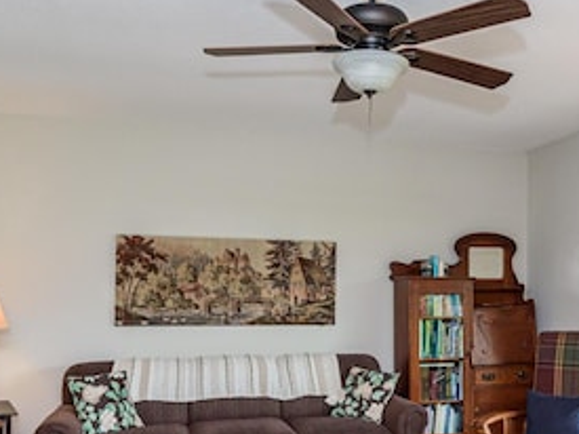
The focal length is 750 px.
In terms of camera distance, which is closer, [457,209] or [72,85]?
[72,85]

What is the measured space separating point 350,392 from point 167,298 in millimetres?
1461

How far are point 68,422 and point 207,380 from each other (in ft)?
3.59

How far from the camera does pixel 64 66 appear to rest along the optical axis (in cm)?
424

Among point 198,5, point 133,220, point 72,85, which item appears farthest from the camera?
point 133,220

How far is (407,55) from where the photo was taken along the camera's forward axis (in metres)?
2.81

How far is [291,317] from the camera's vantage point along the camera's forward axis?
5550 millimetres

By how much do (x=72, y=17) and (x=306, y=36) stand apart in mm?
1043

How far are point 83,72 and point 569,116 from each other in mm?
3058

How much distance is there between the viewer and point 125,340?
17.4 ft

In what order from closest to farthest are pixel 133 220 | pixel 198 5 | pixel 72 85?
pixel 198 5 < pixel 72 85 < pixel 133 220

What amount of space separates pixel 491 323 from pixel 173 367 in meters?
2.34

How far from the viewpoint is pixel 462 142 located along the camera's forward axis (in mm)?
5691

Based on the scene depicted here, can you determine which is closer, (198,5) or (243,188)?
(198,5)

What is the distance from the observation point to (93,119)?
5.39m

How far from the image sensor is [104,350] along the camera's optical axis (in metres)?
5.28

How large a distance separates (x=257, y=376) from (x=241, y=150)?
165 cm

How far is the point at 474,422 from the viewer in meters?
5.24

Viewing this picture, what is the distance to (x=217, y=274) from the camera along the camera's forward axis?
5.46 meters

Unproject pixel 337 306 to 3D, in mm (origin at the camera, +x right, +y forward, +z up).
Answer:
(377, 5652, -688)

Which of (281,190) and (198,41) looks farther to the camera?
(281,190)

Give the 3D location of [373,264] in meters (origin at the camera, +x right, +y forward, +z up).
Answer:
(0.66, 5.76, -0.37)

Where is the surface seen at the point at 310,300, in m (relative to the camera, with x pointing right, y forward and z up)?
(0.17, 5.59, -0.63)
